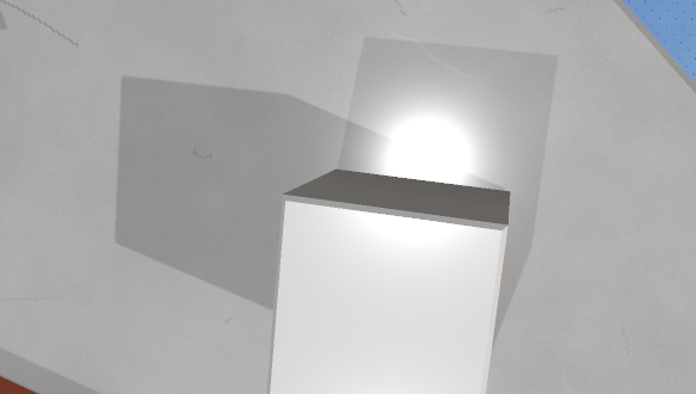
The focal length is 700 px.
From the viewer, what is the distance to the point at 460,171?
7.84 inches

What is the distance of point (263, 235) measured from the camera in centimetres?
21.6

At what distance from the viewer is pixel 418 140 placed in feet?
0.658

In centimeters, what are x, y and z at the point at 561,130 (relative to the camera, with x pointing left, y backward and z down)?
(-5.9, -19.1, -1.8)

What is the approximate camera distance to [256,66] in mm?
208

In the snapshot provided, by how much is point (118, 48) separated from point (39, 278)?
8.1cm

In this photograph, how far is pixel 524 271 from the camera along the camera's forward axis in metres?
0.199

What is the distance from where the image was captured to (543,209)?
0.641 feet

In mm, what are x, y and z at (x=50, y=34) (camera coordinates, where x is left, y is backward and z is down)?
(92, -222, -51)

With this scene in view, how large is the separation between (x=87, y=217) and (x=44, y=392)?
0.064 metres

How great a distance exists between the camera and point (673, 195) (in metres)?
0.187

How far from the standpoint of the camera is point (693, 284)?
0.189 m

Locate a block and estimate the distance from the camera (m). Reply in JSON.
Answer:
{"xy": [387, 301], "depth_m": 0.157}
